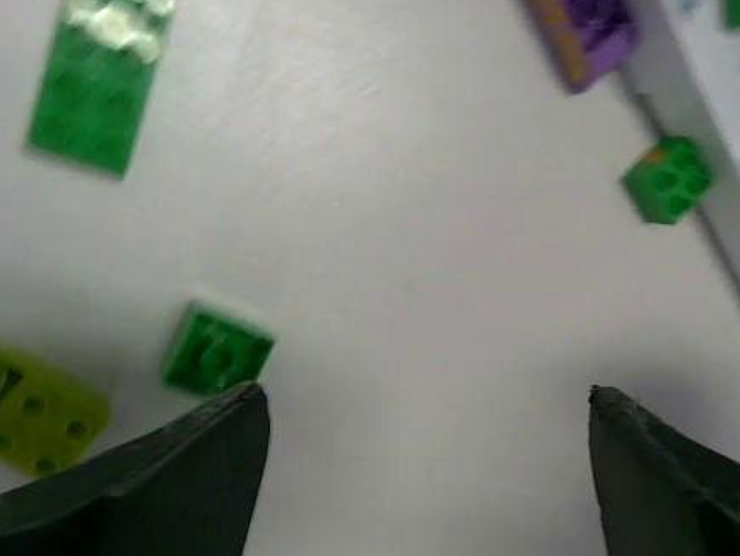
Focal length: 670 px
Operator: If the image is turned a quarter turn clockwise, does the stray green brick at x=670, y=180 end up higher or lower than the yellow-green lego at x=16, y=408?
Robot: lower
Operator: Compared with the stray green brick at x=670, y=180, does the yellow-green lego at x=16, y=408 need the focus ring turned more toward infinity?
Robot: no
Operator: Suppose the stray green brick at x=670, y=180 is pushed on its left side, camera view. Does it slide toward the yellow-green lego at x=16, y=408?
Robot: no
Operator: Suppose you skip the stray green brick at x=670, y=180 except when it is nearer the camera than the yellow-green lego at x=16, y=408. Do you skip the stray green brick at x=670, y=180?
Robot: yes
